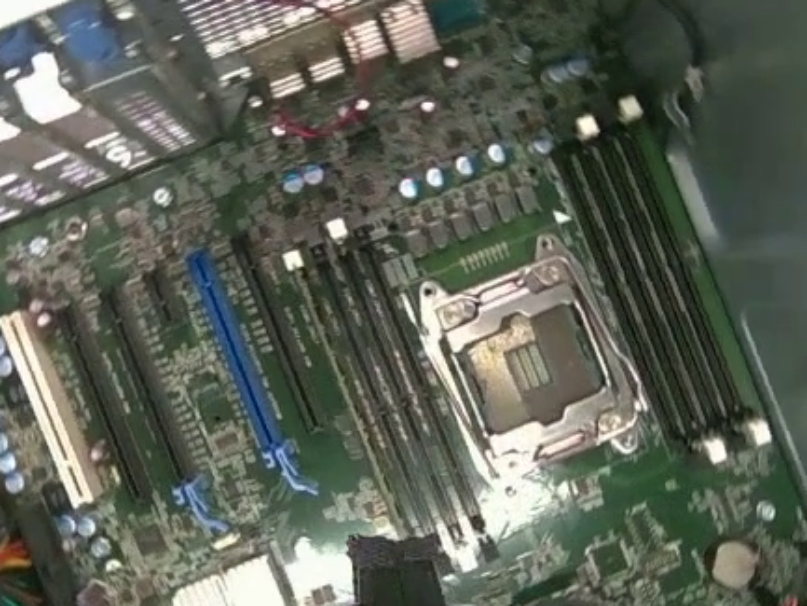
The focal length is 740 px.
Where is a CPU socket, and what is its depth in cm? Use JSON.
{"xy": [535, 370], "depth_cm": 32.3}
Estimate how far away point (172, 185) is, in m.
0.324
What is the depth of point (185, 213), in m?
0.323
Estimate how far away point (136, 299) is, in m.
0.322
